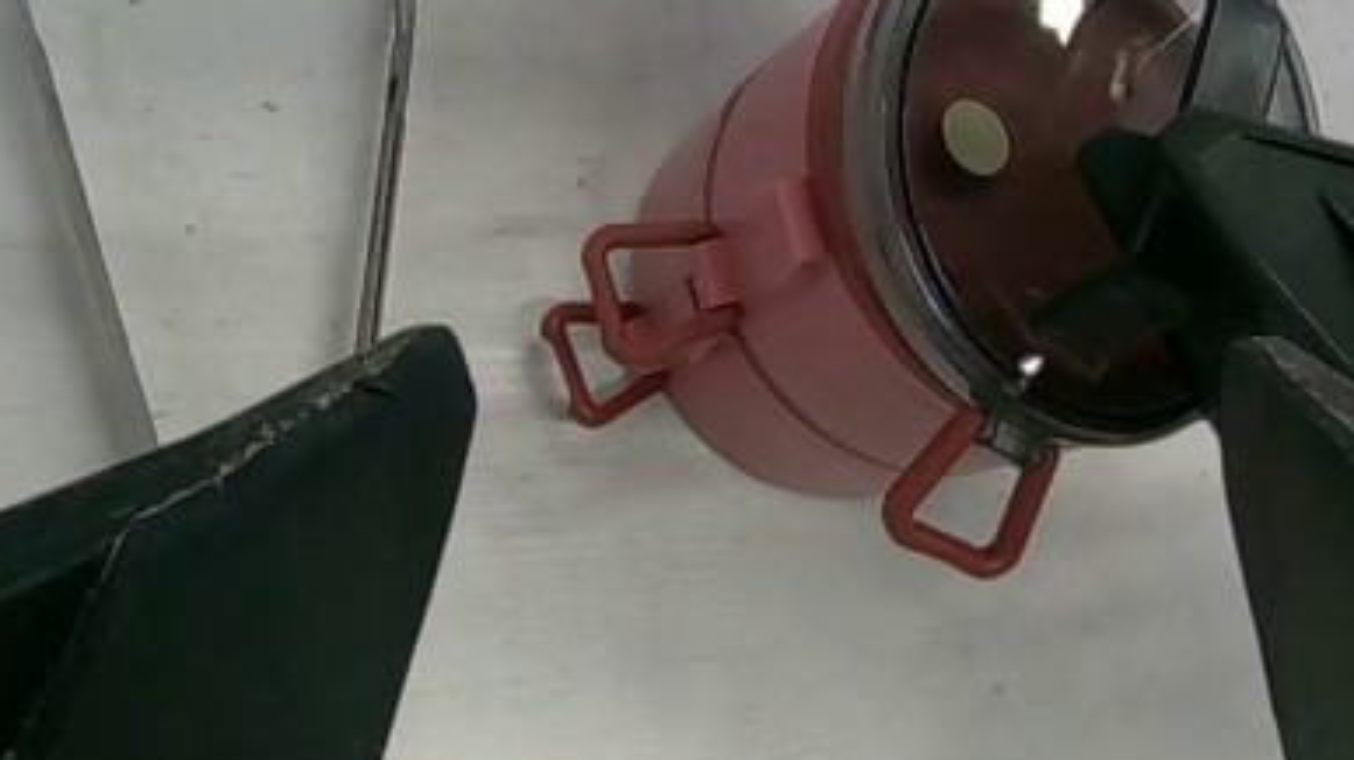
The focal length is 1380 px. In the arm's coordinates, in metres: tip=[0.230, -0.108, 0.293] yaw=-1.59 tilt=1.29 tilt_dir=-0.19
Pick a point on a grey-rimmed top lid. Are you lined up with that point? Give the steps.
Grey-rimmed top lid: pixel (1026, 155)
Going straight down, the gripper lands at: (359, 584)
Offset right in the picture: about 0.126 m
Offset up in the picture: about 0.101 m
Picture right, in the arm's axes = (cos(yaw), sin(yaw)) = (cos(-1.59), sin(-1.59)) = (-0.019, -1.000)
Picture up, in the arm's axes = (-sin(yaw), cos(yaw)) = (1.000, -0.019)
Move = offset right * picture right + offset up * picture up = 0.126 * (-0.019, -1.000) + 0.101 * (1.000, -0.019) = (0.099, -0.128) m
New position = tip + move = (0.230, -0.108) + (0.099, -0.128) = (0.329, -0.236) m
Length of the move = sqrt(0.099^2 + (-0.128)^2) = 0.162 m
Lined up (within 0.02 m)? 0.162 >= 0.02, so no
